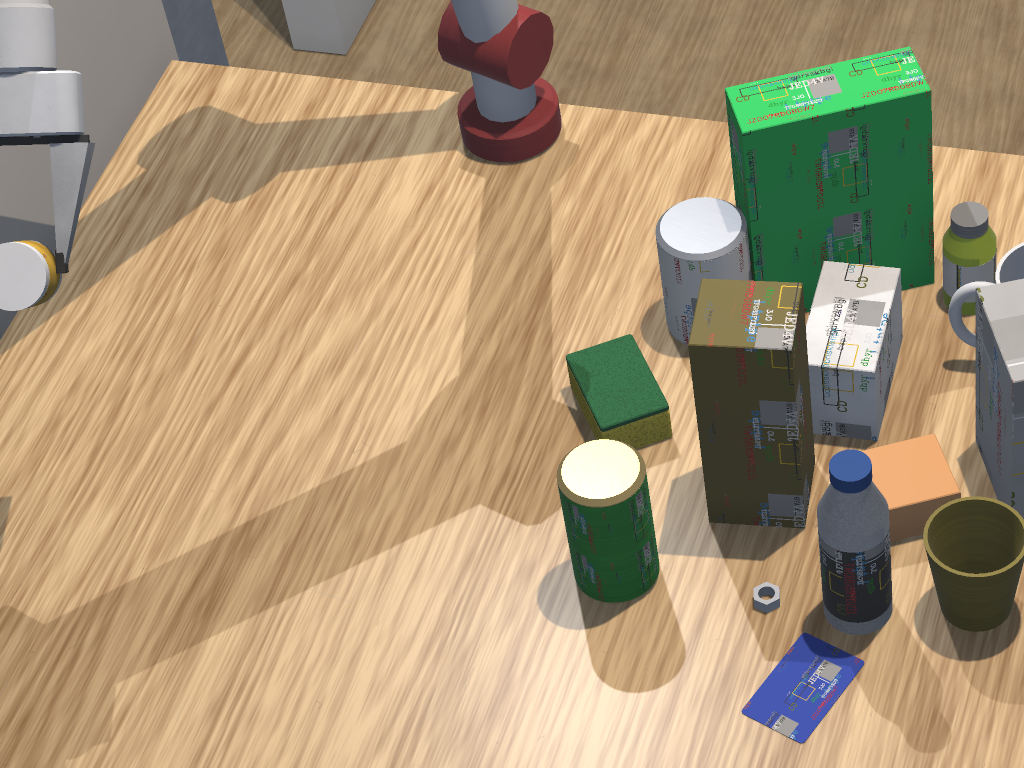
(1) How far does the camera sit from the box located at (836, 169)?
Solution: 7 feet
(2) Estimate, in the real 3D scene, the distance from the box located at (836, 169) to the surface at (935, 138).
Solution: 5 feet
(3) Which of these two is further from the camera: the surface at (869, 508), the surface at (178, 200)?
Solution: The surface at (178, 200)
(4) How far into the scene is the bottle located at (968, 252), counting from the camera?
Solution: 7 feet
(5) How far from the camera would you say the surface at (760, 199) is?
Solution: 7 feet
(6) Figure out whether the surface at (541, 125) or the surface at (935, 138) is nearer the camera.
Solution: The surface at (541, 125)
(7) Is the gap between the camera and the surface at (707, 116) smaller than 26 feet? True or false?
Solution: True
(8) Say whether the surface at (946, 101) is located less than 20 feet from the camera that shot this. True or false?
Solution: True
